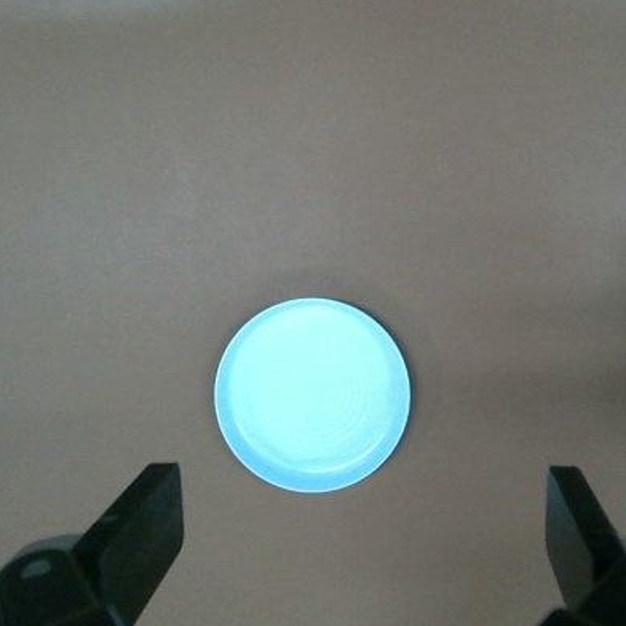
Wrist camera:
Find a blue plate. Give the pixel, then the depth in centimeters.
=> (313, 392), 60.2 cm
